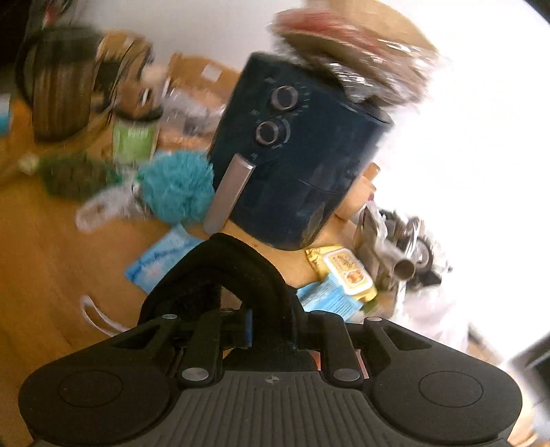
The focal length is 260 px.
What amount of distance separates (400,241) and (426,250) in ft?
0.188

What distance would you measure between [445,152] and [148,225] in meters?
0.651

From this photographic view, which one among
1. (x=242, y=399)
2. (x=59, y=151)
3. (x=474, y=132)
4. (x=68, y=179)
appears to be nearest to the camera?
(x=242, y=399)

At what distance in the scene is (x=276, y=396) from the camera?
0.171 ft

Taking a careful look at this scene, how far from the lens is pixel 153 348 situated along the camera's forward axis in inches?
2.74

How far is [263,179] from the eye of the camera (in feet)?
1.156

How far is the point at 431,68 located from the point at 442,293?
31.5 centimetres

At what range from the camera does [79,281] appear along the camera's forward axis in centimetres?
26.0

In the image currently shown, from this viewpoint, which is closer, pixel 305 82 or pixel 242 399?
pixel 242 399

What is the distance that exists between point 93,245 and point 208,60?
0.700 meters

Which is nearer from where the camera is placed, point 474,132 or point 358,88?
point 358,88

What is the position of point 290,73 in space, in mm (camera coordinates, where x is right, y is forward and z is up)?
(23, 269, 203)

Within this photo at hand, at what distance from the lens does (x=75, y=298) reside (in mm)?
244

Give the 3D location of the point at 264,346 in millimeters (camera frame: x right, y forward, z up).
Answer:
(-3, 108, -47)

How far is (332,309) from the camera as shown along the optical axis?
0.356 meters

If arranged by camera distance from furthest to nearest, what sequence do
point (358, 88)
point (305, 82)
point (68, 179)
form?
1. point (68, 179)
2. point (305, 82)
3. point (358, 88)

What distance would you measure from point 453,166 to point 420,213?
0.157 meters

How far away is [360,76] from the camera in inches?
9.07

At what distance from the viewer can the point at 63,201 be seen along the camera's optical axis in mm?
313

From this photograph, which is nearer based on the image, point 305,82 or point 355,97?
point 355,97

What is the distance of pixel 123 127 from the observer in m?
0.358

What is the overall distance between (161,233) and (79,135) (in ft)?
1.113

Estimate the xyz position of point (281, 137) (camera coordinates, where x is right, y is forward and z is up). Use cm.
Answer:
(1.2, 31.1, 12.8)
